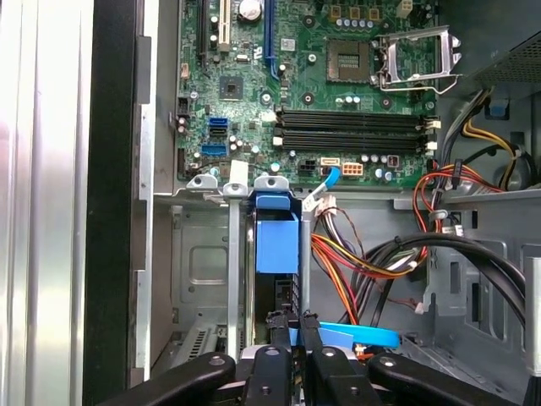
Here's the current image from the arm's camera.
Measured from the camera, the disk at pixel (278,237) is 17 cm away.
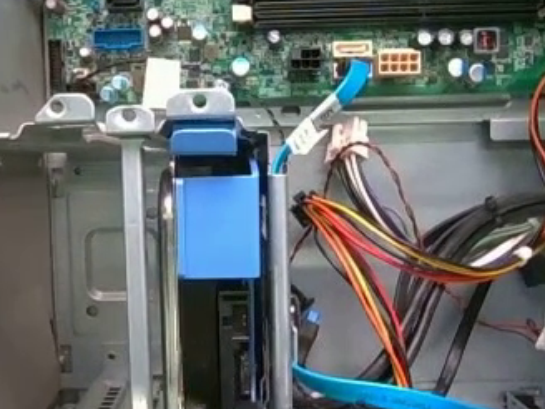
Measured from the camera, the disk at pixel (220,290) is 17 cm away.
